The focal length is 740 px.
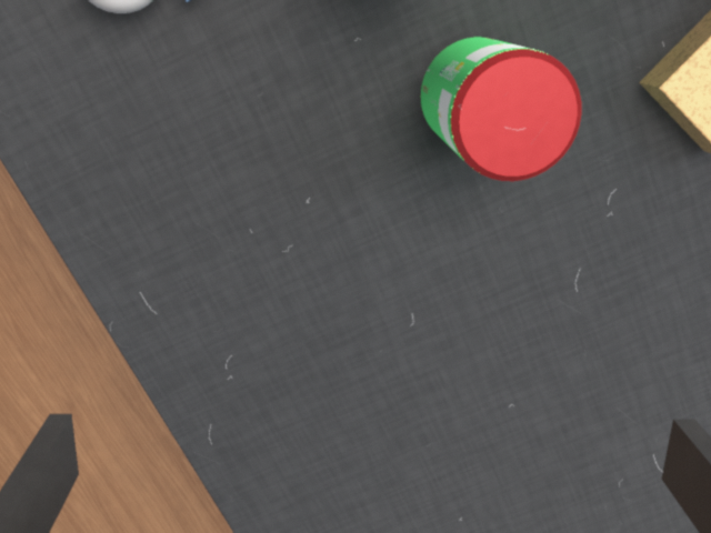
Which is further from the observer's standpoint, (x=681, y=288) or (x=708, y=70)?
(x=681, y=288)

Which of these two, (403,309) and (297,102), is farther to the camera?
(403,309)

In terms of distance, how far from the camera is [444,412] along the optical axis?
61.1 centimetres

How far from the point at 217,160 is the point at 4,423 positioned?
1102 millimetres

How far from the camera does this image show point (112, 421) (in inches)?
55.36

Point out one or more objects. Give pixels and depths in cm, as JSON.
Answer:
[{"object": "can", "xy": [501, 107], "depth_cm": 41.6}]

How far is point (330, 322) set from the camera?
574mm

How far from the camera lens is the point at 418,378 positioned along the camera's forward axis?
23.54 inches

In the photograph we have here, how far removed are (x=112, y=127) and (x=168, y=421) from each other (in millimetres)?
238

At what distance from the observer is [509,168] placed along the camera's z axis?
429 millimetres

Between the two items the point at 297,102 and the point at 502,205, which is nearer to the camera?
the point at 297,102

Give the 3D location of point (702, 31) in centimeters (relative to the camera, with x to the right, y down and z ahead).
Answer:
(23.0, -15.6, 50.5)

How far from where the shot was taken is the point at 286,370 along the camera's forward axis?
58.6 centimetres

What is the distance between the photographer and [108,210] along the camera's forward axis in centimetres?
52.9

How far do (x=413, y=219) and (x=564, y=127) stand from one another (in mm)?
154

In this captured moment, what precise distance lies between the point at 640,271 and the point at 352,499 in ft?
0.979

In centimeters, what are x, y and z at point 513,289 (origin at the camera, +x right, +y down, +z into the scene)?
(12.1, 1.7, 57.7)

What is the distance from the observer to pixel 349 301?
0.569m
